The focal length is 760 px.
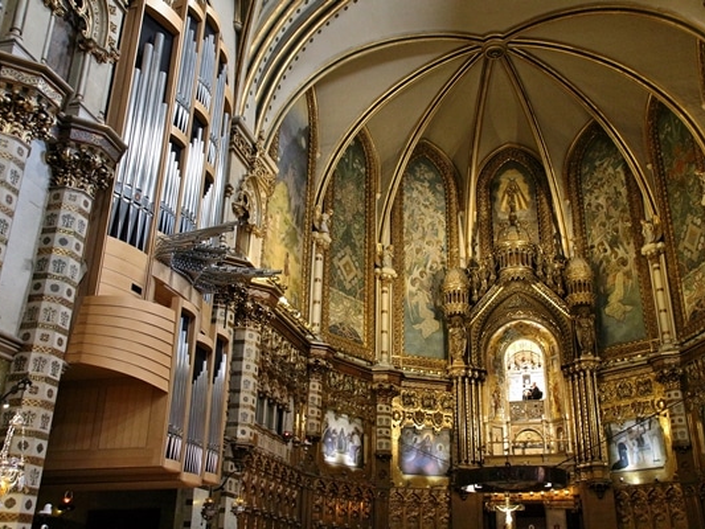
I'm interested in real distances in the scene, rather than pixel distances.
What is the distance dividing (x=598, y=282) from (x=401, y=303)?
691cm

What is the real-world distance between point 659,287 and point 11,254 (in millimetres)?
19718

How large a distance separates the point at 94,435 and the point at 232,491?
5.24 meters

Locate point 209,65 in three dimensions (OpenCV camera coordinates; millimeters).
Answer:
(-2951, -4114, 15682)

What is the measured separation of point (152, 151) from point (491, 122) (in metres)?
17.9

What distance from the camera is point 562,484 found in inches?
844

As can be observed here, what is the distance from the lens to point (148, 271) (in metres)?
12.4

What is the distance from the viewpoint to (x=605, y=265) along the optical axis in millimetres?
26201

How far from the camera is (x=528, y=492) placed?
23.1m

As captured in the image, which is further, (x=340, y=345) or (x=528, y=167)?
(x=528, y=167)

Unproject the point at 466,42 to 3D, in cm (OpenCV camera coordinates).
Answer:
(375, -730, 2486)

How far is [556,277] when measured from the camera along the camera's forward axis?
2598cm

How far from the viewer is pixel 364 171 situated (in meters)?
27.4

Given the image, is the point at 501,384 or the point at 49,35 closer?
the point at 49,35

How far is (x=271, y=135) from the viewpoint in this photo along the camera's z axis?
20419 mm

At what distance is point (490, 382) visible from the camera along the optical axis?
25.5 meters

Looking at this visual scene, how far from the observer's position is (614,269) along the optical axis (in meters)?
25.8

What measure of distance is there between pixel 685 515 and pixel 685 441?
2.04 m

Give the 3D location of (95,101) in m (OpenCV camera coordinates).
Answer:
(-4.08, -2.60, 12.11)

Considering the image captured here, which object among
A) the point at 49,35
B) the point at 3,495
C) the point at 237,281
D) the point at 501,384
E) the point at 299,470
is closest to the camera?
the point at 3,495

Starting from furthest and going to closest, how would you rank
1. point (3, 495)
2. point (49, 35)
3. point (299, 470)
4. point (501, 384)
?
1. point (501, 384)
2. point (299, 470)
3. point (49, 35)
4. point (3, 495)

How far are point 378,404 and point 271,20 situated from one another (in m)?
12.1

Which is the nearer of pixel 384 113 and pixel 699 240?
pixel 699 240
